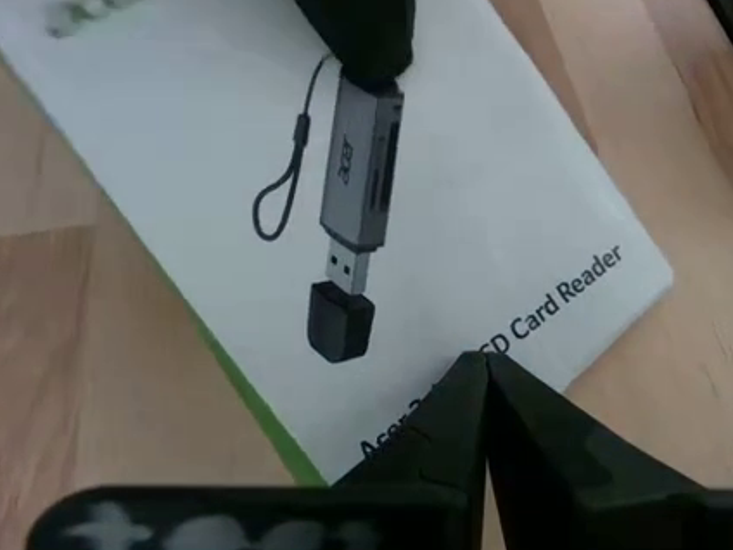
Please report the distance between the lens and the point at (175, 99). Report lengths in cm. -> 11.0cm
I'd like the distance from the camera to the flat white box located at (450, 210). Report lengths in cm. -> 10.8cm
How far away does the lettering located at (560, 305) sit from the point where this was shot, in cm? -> 10.5cm
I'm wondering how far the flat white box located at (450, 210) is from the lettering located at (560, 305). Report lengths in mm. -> 28mm
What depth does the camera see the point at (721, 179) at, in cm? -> 12.8cm
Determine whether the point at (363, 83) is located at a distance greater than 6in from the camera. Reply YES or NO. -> NO
